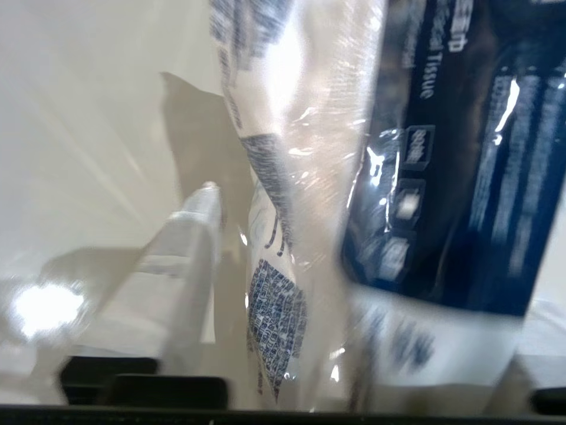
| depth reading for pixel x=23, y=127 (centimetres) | 19.1 |
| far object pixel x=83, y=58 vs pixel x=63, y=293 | pixel x=83, y=58 |
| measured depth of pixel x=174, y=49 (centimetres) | 21.4 |
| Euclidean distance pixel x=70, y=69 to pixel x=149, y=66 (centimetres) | 4.1 |
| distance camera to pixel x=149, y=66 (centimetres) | 20.8 |
